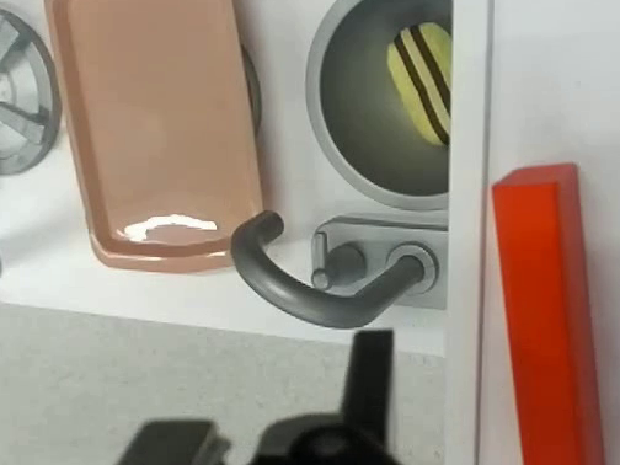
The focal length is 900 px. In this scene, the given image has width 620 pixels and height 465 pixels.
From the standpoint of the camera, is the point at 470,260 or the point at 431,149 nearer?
the point at 470,260

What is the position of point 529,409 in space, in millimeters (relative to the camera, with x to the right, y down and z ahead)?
(49, 40, 197)

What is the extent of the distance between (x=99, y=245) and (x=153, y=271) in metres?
0.046

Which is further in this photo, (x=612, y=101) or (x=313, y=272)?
(x=313, y=272)

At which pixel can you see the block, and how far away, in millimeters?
(545, 352), 192 millimeters

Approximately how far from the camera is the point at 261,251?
1.740 ft

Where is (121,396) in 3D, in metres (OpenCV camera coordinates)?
(-0.277, 0.247, 1.391)

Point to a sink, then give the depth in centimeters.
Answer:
(380, 167), 65.0 centimeters

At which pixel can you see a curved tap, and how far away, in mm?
(320, 303), 505 mm

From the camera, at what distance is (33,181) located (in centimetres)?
77.3

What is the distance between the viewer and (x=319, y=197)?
0.669 metres

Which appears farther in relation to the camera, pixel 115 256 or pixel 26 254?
pixel 26 254

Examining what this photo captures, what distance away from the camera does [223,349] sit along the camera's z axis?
50.95 inches

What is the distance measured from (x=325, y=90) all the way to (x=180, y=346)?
75.1cm

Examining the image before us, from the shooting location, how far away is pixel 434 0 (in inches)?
24.96

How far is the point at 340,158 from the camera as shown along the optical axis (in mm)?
646

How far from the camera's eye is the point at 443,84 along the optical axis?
2.092 ft

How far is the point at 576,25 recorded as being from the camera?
0.694ft

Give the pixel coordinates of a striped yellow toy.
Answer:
[425, 83]

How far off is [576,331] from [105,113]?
22.11 inches

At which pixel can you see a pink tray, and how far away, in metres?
[160,106], 0.686 metres

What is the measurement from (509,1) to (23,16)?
23.82 inches
